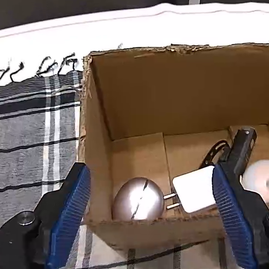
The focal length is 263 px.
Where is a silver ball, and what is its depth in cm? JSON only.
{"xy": [138, 199], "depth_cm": 25.1}
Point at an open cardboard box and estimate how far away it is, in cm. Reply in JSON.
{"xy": [197, 85], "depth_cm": 27.0}
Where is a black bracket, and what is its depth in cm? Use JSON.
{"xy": [238, 147], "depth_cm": 28.9}
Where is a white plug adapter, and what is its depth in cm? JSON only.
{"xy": [195, 188], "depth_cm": 27.1}
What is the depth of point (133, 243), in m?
0.210
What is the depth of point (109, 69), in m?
0.239
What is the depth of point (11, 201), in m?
0.281
